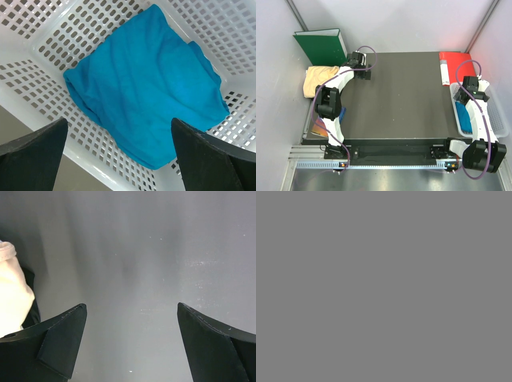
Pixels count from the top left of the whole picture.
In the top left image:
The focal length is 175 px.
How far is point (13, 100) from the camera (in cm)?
16.6
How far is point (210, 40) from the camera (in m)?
0.259
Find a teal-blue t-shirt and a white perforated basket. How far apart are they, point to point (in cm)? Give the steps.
Teal-blue t-shirt: pixel (146, 83), depth ≈ 24.0 cm
White perforated basket: pixel (35, 47), depth ≈ 24.8 cm
Difference in the image plane ≈ 16.6 cm
Depth difference = 24.8 - 24.0 = 0.8 cm
Straight-line distance = √(difference in the image plane² + depth difference²) = √(16.6² + 0.8²) = 16.6 cm
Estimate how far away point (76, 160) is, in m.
0.182
